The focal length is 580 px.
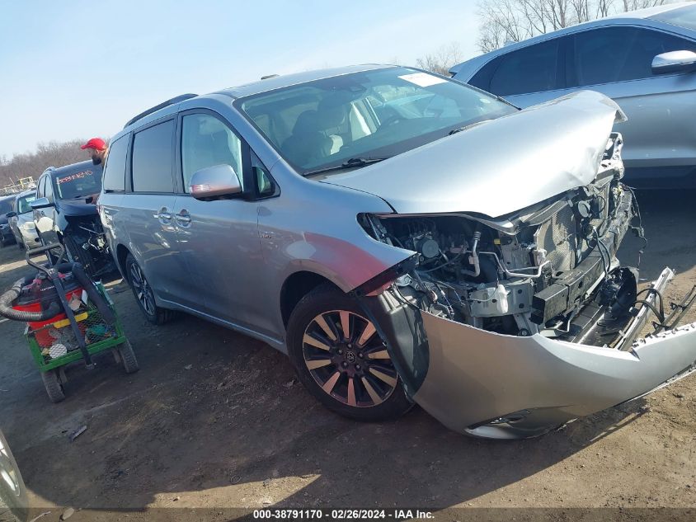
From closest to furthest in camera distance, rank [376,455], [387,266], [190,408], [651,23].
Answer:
[387,266] < [376,455] < [190,408] < [651,23]

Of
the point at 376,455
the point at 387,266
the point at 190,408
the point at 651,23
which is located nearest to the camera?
the point at 387,266

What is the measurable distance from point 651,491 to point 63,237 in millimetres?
8420

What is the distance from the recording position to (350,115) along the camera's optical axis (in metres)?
3.69

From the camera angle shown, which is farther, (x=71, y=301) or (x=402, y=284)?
(x=71, y=301)

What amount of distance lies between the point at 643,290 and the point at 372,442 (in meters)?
1.59

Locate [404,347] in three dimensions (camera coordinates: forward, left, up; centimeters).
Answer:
(254, -25, -38)

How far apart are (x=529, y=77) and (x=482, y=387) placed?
15.0 ft

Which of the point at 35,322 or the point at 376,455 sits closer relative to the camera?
the point at 376,455

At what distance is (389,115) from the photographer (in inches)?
148

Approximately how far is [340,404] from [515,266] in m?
1.26

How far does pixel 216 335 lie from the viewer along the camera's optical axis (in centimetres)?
522

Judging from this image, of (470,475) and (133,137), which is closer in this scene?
(470,475)

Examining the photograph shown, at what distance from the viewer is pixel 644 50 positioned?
206 inches

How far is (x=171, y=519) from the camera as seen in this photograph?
111 inches

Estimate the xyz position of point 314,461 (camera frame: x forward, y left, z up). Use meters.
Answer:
(2.99, 0.17, -1.04)

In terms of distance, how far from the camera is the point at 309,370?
3.20 metres

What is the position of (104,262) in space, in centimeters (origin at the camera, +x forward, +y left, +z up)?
(880, 371, -3)

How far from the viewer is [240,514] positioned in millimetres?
2732

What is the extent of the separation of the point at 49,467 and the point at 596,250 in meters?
3.47

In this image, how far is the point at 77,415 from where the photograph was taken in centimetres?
425

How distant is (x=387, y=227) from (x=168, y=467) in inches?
74.4

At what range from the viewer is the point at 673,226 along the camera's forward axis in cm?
520
